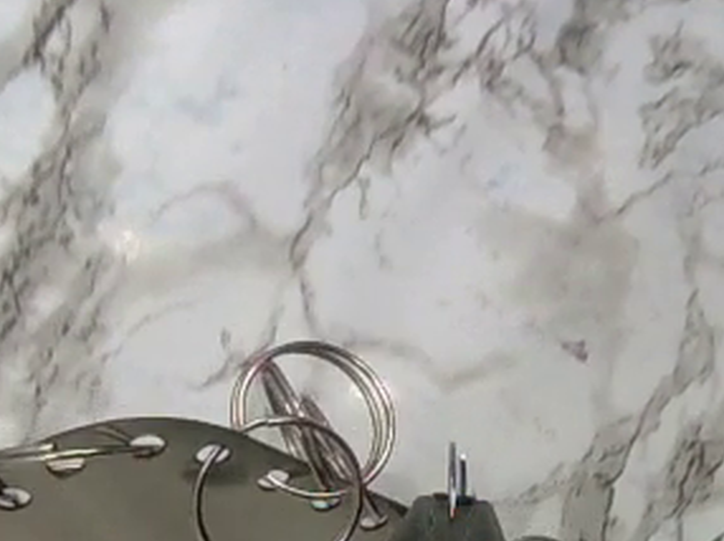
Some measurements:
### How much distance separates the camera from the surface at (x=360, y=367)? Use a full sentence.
Along the camera's viewing axis, the surface at (x=360, y=367) is 28.4 cm out.

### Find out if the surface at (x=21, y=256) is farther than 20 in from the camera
Nope.

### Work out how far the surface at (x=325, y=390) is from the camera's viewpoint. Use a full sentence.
From where the picture was taken, the surface at (x=325, y=390) is about 28.0 cm away.

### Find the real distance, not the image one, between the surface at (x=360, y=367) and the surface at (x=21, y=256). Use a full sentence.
From the surface at (x=360, y=367) to the surface at (x=21, y=256) it is 10.0 cm.

